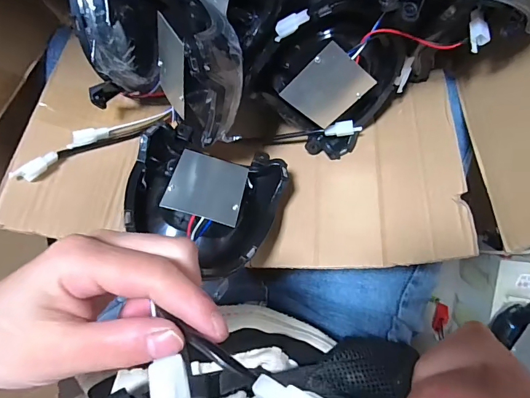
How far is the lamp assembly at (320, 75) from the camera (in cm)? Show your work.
Edge pixels: (274, 110), (375, 12)
Physical span ≈ 14.1 cm
Span in the image = √((375 - 274)² + (110 - 12)²) = 141 px
Focal length ≈ 380 px
Depth = focal length × physical span / span in the image = 380 × 14.1 / 141 = 38.0 cm
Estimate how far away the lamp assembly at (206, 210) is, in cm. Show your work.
Edge pixels: (127, 179), (273, 224)
Physical span ≈ 14.0 cm
Span in the image = √((273 - 127)² + (224 - 179)²) = 153 px
Depth = focal length × physical span / span in the image = 380 × 14.0 / 153 = 34.8 cm
